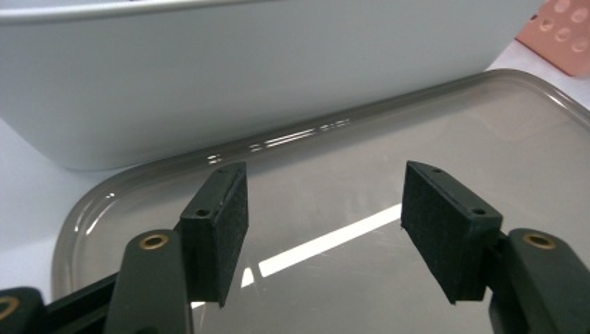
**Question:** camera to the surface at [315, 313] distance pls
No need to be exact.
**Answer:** 12 centimeters

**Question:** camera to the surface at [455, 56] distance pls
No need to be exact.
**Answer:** 18 centimeters

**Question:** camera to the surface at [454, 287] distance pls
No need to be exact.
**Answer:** 7 centimeters

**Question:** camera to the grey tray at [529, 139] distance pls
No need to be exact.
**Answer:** 19 centimeters

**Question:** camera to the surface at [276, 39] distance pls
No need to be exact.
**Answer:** 12 centimeters

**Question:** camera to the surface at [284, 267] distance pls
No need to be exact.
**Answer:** 12 centimeters

